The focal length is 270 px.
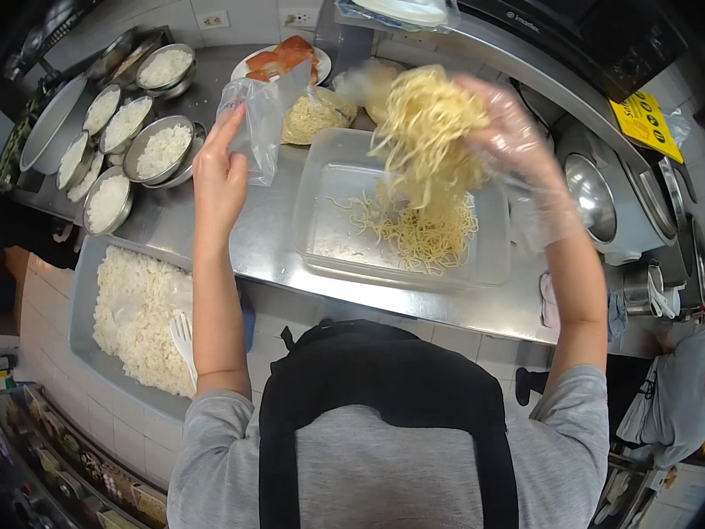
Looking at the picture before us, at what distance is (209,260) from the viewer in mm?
247

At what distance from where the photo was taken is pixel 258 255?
0.477m

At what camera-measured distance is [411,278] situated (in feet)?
1.620

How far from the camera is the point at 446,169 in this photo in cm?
26.3

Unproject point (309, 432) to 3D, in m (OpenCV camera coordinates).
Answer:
(-0.034, 0.132, 0.183)

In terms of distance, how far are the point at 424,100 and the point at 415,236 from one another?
12.38 inches

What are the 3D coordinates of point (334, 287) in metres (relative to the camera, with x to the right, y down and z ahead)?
(-0.032, 0.041, 0.485)

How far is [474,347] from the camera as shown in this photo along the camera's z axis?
4.119 ft

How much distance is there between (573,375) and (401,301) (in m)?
0.328

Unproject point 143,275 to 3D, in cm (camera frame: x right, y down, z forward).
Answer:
(-59.5, 2.4, 60.4)

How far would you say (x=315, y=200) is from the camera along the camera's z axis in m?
0.509

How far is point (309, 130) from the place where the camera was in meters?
0.479

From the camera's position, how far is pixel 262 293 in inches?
48.28

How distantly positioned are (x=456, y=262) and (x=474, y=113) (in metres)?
0.344

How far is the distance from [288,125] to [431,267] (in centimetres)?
39.7

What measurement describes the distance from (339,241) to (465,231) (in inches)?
10.02

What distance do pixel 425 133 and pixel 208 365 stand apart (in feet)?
1.148

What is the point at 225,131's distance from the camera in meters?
0.222
